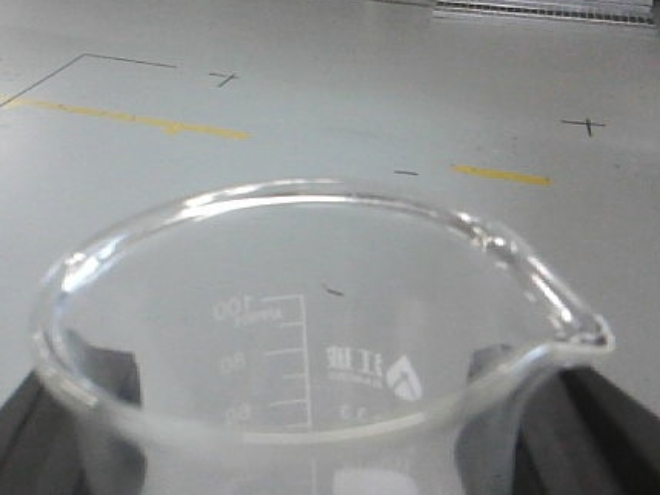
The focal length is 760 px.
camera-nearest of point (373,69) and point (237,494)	point (237,494)
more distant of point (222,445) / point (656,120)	point (656,120)
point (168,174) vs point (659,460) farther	point (168,174)
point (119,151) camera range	7.7 feet
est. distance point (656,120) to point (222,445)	9.1 feet
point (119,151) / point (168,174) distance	0.8 feet
